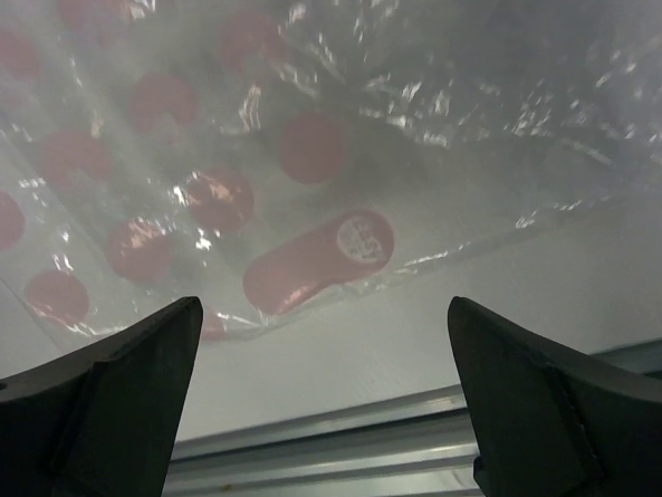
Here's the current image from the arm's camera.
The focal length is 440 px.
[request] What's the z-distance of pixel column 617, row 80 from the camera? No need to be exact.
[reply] 15cm
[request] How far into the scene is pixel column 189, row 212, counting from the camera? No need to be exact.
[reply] 23cm
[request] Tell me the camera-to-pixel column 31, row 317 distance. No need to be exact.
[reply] 32cm
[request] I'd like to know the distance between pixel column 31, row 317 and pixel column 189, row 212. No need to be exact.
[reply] 19cm
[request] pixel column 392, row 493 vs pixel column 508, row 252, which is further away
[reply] pixel column 392, row 493
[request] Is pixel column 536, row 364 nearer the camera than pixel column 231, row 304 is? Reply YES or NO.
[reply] YES
